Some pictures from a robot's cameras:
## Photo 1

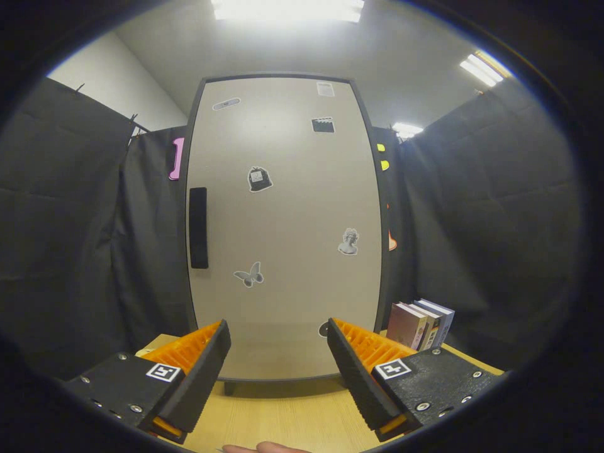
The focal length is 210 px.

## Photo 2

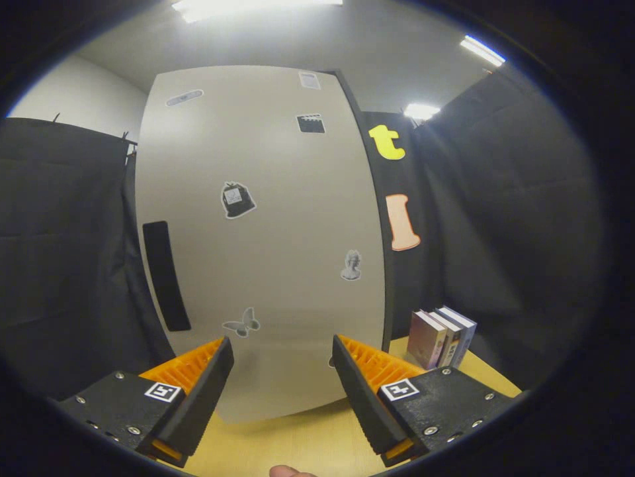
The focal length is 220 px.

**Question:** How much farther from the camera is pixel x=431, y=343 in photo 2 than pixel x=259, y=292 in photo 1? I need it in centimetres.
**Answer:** 14.2

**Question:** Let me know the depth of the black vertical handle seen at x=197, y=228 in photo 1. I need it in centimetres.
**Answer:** 29.4

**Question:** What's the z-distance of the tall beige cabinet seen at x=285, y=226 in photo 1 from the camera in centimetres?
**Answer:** 32.1

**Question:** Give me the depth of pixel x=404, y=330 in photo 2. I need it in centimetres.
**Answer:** 92.7

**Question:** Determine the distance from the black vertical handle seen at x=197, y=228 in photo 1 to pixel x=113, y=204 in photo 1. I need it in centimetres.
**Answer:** 106.7

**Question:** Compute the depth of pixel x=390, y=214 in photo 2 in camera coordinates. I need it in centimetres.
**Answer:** 97.0

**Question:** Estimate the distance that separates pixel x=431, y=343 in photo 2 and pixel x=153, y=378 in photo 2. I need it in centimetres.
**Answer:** 60.1

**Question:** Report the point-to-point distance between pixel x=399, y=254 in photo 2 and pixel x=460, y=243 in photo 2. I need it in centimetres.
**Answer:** 32.6

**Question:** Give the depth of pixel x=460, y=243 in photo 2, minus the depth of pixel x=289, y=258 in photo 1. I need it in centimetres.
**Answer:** 56.5

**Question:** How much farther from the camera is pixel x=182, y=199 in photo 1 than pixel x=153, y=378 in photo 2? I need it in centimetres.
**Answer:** 23.3

